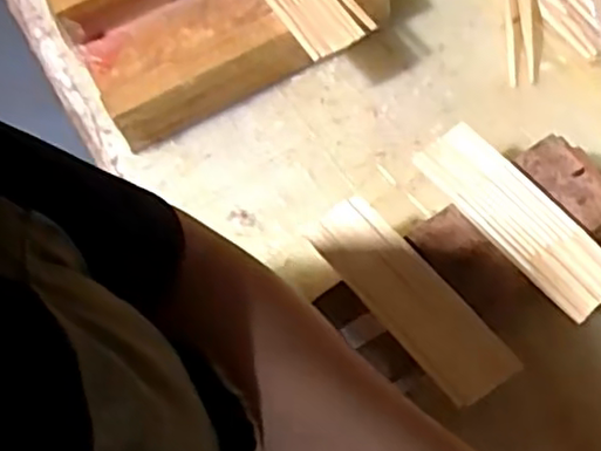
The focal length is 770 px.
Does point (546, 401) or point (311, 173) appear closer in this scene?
point (546, 401)

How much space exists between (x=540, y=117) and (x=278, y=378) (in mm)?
376

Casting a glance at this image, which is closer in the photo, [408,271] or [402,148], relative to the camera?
[408,271]

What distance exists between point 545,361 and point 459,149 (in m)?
0.17

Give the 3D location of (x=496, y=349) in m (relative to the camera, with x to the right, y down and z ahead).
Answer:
(0.133, 0.085, 0.523)

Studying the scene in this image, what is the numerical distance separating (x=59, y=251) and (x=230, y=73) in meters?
0.41

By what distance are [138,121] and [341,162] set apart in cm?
18.1

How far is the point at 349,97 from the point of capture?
2.329 ft

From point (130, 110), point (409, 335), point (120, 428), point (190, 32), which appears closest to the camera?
point (120, 428)

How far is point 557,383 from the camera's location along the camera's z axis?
1.853ft

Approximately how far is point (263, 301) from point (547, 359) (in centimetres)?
25.8

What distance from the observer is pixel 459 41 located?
0.71 m

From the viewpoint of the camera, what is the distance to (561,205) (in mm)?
571

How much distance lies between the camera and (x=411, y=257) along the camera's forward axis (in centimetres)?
55.6

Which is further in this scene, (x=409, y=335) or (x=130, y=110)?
(x=130, y=110)

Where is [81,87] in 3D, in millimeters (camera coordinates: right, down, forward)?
(-220, -140, 788)

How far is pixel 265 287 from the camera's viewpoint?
42.4cm

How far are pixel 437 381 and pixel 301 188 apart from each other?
0.722 ft

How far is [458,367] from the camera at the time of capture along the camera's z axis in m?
0.53

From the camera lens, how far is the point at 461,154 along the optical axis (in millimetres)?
588

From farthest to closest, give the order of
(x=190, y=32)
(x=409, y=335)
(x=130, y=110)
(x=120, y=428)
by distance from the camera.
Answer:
1. (x=190, y=32)
2. (x=130, y=110)
3. (x=409, y=335)
4. (x=120, y=428)

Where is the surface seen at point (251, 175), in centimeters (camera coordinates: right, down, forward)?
(-4.3, -4.5, 68.3)

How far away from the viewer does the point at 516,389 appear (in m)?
0.57
